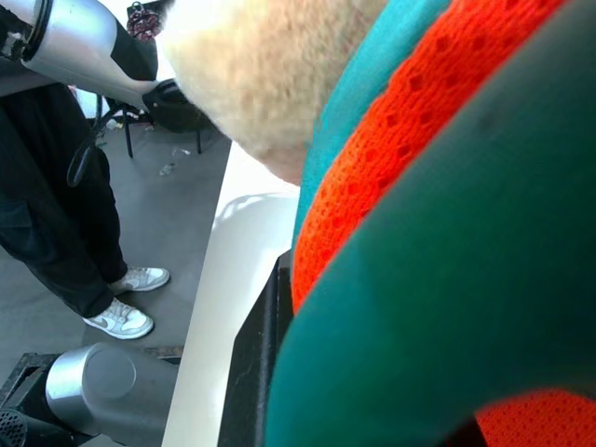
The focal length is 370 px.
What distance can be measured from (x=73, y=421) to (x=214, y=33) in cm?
38.1

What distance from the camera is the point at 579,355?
62 mm

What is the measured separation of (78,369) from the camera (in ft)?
1.084

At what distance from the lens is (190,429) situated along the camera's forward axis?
25.2 centimetres

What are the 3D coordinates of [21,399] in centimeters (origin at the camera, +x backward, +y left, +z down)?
(-30.3, 22.6, 14.7)

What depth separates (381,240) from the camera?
0.200ft

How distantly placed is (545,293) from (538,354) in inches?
0.47

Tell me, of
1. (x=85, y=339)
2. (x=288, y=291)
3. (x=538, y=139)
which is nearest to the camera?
(x=538, y=139)

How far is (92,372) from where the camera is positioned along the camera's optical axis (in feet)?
1.111

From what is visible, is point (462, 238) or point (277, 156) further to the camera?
point (277, 156)

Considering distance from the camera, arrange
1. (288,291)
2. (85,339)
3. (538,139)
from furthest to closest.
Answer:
(85,339)
(288,291)
(538,139)

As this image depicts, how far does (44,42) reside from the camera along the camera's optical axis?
0.237 metres

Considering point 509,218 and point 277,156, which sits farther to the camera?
point 277,156

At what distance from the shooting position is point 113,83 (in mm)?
270

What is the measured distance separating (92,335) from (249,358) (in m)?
1.165

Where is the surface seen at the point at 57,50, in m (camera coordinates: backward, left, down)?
(-0.243, 0.158, -0.115)

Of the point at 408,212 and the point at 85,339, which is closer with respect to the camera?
the point at 408,212

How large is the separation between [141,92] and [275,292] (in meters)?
0.262

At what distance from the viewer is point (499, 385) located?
0.064 metres

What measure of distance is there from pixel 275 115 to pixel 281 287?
37 millimetres

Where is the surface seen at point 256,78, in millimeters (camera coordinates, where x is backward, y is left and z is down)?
(-76, 7, -30)

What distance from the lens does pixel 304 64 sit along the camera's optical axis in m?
0.075

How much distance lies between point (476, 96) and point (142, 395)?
417 mm
